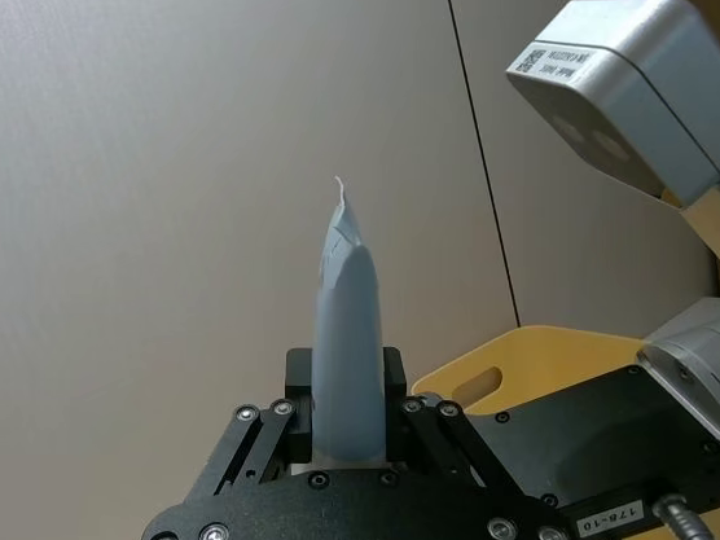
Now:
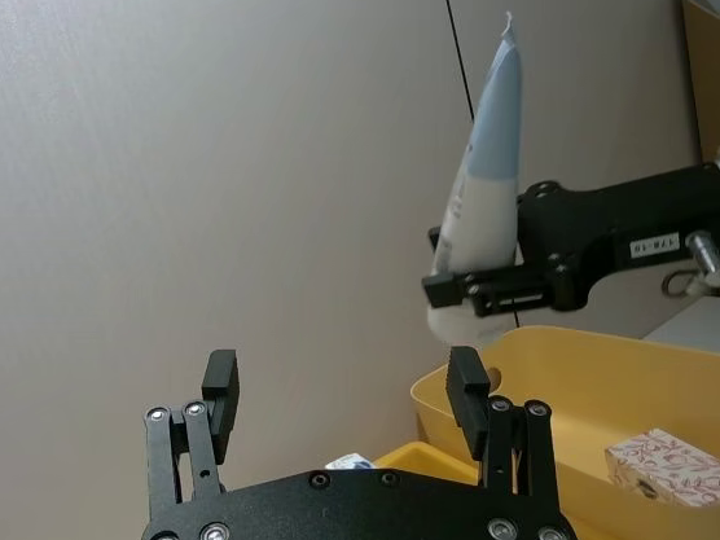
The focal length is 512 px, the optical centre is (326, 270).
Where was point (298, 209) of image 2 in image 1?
[300, 208]
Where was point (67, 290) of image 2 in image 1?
[69, 288]
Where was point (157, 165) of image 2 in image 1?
[159, 163]
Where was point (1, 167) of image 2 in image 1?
[4, 165]
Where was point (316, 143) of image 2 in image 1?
[318, 142]
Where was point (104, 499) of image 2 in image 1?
[105, 497]
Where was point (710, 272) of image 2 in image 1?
moved
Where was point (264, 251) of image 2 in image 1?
[266, 250]
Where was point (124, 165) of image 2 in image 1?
[126, 163]
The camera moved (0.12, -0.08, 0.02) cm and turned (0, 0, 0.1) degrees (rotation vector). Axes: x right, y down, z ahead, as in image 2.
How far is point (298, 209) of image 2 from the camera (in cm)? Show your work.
Same point in image 1: (300, 208)
Lens distortion: small
With the camera's turn undone = (300, 208) rotated by (0, 0, -0.1) degrees = (300, 208)
Shift in x = 300 - 298 = 2 px, too small to triangulate
Depth by eye ≈ 47.6 cm
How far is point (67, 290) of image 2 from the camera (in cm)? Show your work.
Same point in image 1: (69, 288)
Lens distortion: small
With the camera's turn undone = (69, 288) rotated by (0, 0, -0.1) degrees = (69, 288)
Shift in x = 69 - 67 = 2 px, too small to triangulate
Depth by eye ≈ 38.5 cm
